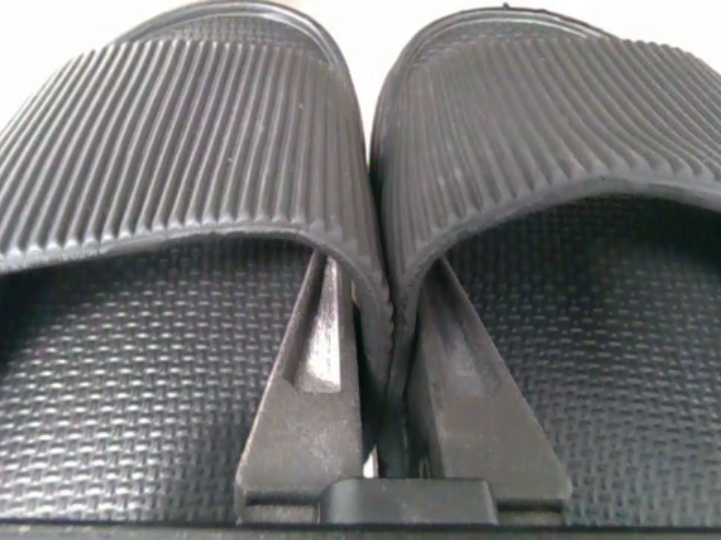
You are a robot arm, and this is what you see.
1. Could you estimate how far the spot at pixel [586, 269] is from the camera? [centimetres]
roughly 13.3 cm
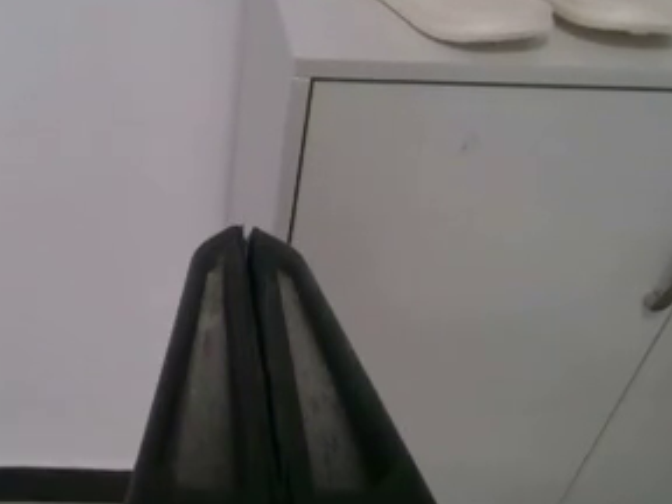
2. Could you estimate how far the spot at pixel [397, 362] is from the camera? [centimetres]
roughly 41.8 cm
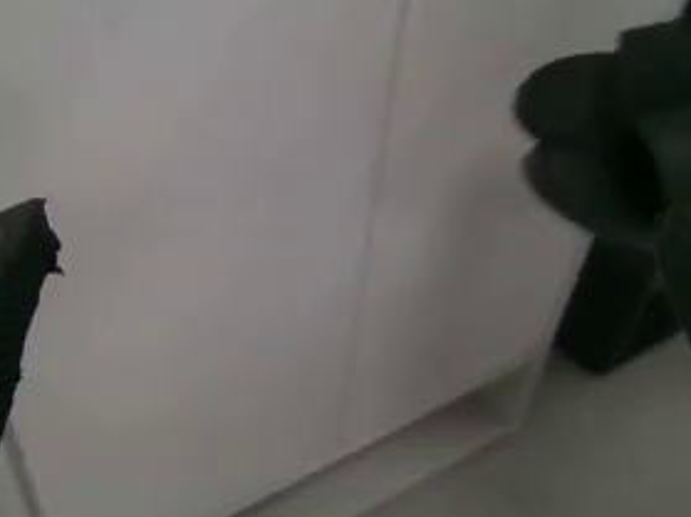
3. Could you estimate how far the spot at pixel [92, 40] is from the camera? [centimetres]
roughly 26.1 cm
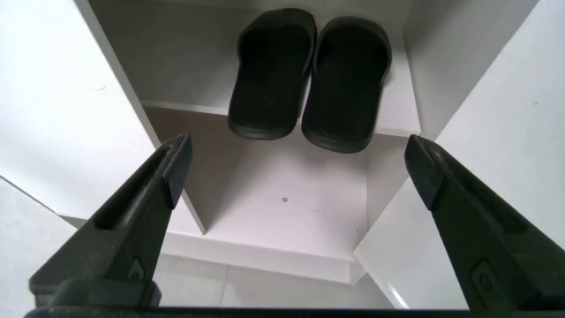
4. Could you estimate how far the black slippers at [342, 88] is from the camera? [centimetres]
roughly 28.7 cm
